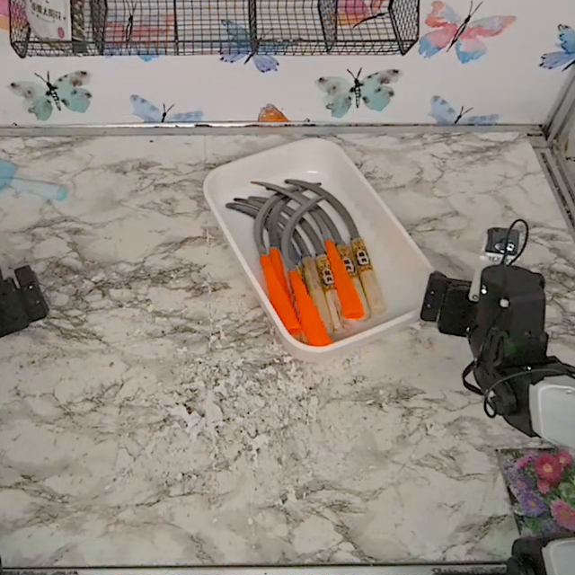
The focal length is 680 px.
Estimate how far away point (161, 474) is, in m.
0.854
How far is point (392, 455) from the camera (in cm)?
87.1
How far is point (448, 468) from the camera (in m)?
0.860
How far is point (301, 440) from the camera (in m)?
0.880
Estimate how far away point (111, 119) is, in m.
1.268
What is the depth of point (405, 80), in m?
1.212
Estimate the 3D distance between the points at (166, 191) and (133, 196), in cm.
5.7
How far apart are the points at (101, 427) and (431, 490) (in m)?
0.425
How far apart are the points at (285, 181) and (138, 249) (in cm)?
27.4
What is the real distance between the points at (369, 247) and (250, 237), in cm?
18.9
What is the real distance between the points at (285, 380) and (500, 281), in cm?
35.0
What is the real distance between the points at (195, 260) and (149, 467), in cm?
32.0
